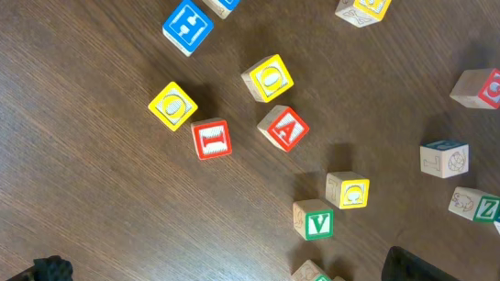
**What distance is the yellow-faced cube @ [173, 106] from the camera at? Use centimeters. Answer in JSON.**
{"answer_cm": 24.8}

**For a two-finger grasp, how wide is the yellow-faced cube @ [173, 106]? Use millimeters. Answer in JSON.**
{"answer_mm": 30}

